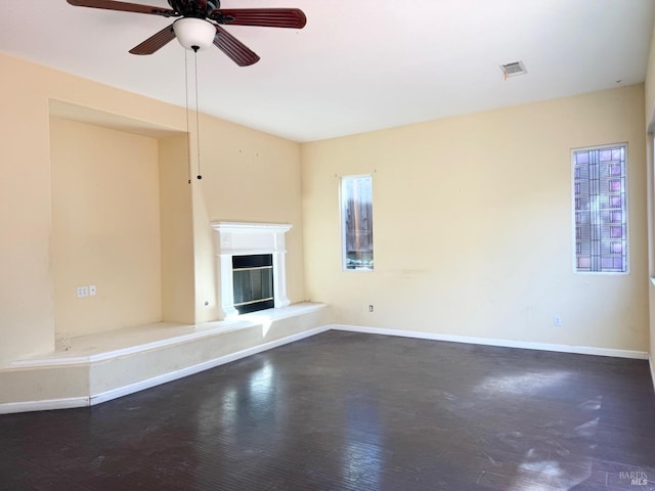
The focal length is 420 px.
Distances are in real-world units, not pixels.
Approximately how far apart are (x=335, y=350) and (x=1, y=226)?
3.67 m

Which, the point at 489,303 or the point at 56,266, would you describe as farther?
the point at 489,303

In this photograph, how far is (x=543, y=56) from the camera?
3750 mm

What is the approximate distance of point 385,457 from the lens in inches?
104

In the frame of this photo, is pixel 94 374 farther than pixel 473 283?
No

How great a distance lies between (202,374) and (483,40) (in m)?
4.11

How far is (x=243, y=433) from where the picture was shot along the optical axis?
3029 millimetres

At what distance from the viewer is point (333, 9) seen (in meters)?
2.88

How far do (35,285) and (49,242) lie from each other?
0.40 metres

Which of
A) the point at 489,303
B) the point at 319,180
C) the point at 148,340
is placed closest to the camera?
the point at 148,340

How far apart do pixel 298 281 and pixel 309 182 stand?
5.32 feet

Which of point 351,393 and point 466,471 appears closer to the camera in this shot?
point 466,471

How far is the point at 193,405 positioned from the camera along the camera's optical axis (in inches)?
142

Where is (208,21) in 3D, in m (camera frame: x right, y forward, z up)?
(-0.70, 2.48, 1.31)

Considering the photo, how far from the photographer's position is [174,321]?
5.28 meters

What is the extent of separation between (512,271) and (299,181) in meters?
3.51

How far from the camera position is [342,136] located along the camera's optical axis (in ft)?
21.3

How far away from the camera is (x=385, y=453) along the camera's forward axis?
8.80 ft

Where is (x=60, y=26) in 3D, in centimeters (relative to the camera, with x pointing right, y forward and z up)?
(-192, 305, 158)

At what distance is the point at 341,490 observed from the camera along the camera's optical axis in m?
2.29

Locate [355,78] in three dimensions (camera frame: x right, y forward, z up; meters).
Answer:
(0.28, 4.14, 1.64)

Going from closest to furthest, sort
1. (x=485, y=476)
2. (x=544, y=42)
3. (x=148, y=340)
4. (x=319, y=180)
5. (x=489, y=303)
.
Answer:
(x=485, y=476)
(x=544, y=42)
(x=148, y=340)
(x=489, y=303)
(x=319, y=180)

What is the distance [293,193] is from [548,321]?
13.2ft
